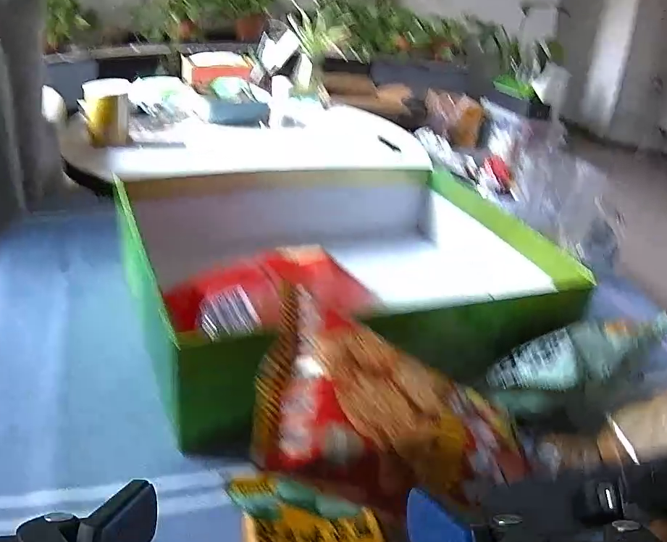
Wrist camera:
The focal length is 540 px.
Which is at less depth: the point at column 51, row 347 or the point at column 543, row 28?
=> point at column 51, row 347
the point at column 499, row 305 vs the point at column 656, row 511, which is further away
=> point at column 499, row 305
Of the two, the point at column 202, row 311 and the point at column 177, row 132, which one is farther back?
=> point at column 177, row 132
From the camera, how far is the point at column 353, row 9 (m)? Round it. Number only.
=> 2.52
